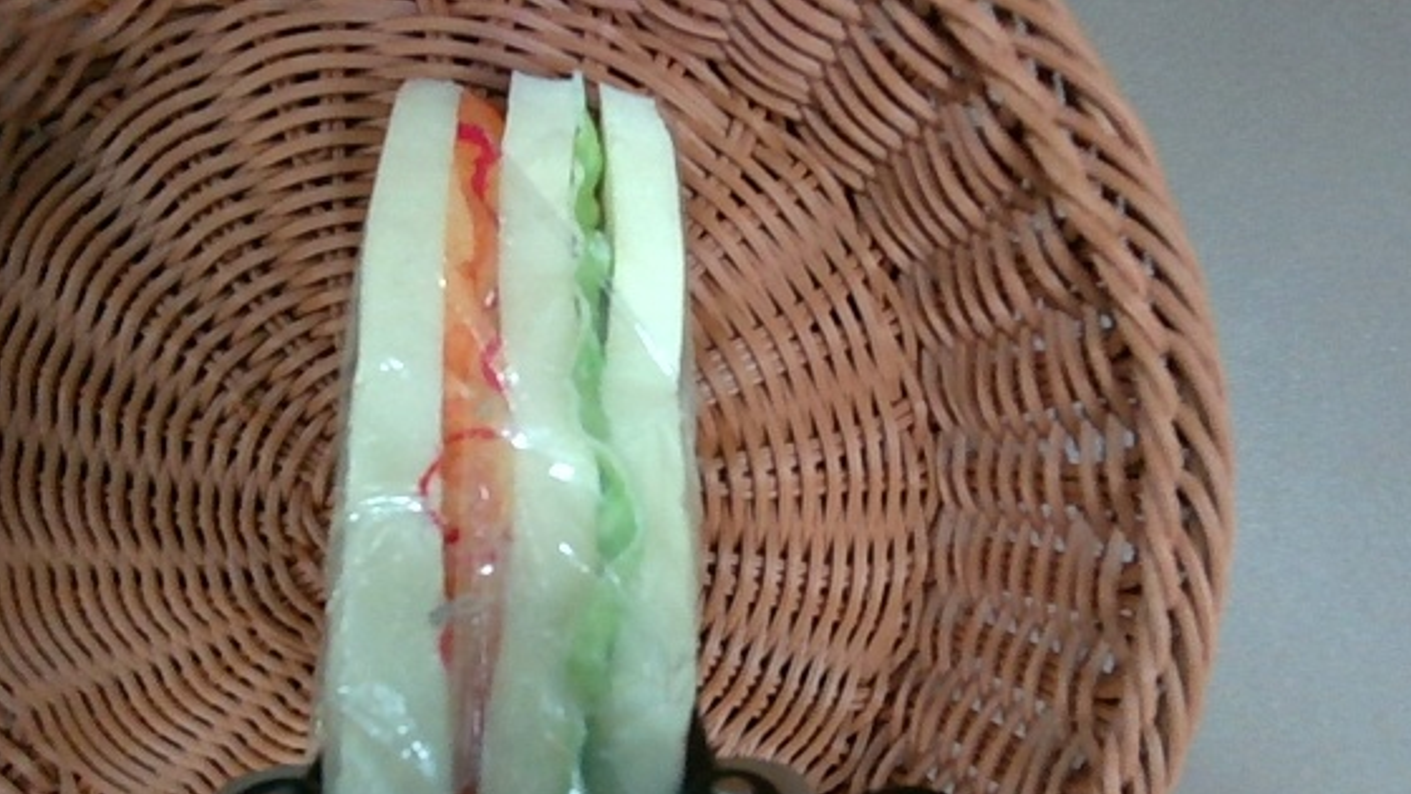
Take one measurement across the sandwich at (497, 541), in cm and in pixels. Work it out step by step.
Real size ≈ 4.7 cm
Endpoints: (333, 535), (693, 549)
Size in the image = √((693 - 333)² + (549 - 535)²) = 360 px
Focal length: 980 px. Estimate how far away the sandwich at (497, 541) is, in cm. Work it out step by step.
Depth = focal length × real size / size in the image = 980 × 4.7 / 360 = 12.8 cm
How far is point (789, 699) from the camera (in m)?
0.22
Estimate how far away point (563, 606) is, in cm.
12.5
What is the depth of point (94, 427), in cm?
20.5
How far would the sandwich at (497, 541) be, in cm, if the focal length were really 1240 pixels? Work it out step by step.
Depth = focal length × real size / size in the image = 1240 × 4.7 / 360 = 16.2 cm
